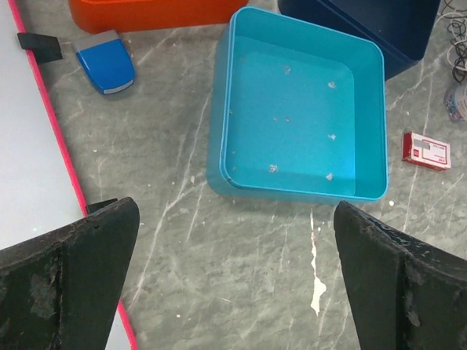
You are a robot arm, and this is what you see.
Between the navy bin and the blue eraser, the one lying at greater depth is the navy bin.
Side to side, the width of the blue eraser is about 4.2 cm.
The orange tray sits 29.9 cm from the camera.
